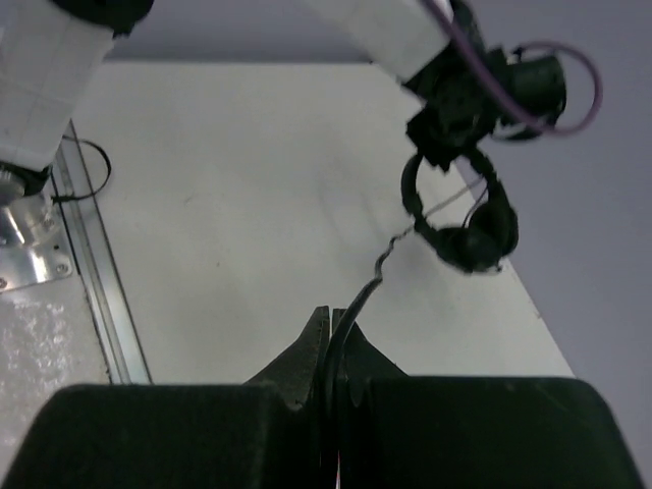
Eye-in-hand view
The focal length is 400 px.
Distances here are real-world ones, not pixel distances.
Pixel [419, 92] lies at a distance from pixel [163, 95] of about 484 mm.
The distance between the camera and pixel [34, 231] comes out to 463 mm.
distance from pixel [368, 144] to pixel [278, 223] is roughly 281 mm
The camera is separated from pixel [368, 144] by 798 mm.
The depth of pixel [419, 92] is 328 mm.
